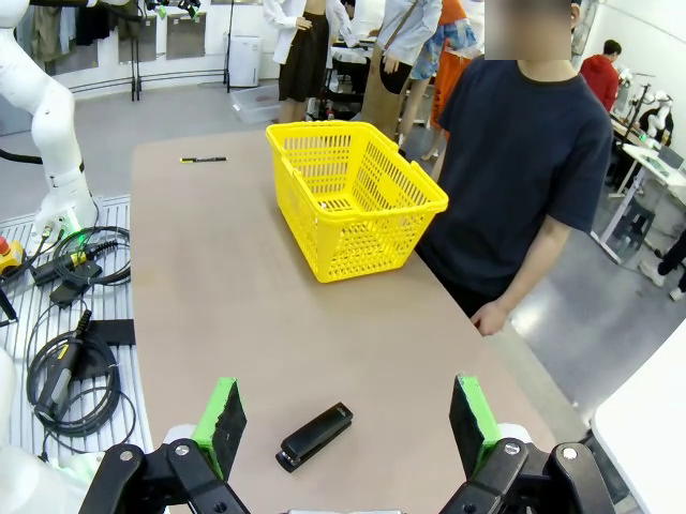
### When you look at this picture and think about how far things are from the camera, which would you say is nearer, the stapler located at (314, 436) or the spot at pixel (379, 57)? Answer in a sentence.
Between the stapler located at (314, 436) and the spot at pixel (379, 57), the one closer to the camera is the stapler located at (314, 436).

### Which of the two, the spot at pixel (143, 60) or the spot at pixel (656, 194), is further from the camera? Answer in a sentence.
From the camera's viewpoint, the farther of the spot at pixel (143, 60) and the spot at pixel (656, 194) is the spot at pixel (143, 60).

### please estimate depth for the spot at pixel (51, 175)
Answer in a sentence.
The spot at pixel (51, 175) appears at a camera distance of 0.77 m.

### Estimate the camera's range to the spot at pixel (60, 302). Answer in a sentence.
The spot at pixel (60, 302) sits 0.73 m from the camera.

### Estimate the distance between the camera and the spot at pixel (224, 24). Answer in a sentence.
The depth at the spot at pixel (224, 24) is 3.38 m.

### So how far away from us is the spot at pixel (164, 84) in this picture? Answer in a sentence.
The camera is separated from the spot at pixel (164, 84) by 3.57 m.

